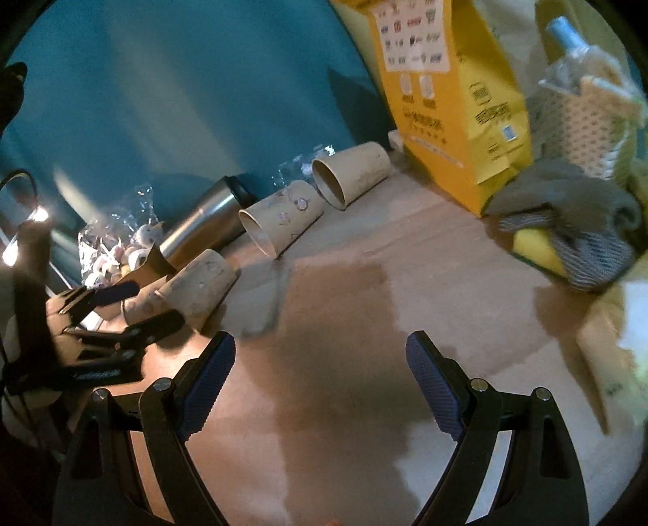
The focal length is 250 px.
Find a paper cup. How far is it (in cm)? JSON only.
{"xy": [278, 219], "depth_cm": 25.9}
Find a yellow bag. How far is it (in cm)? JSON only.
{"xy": [455, 99], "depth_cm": 13.9}
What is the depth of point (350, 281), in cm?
22.5
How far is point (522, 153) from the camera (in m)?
0.16
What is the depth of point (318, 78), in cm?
29.0
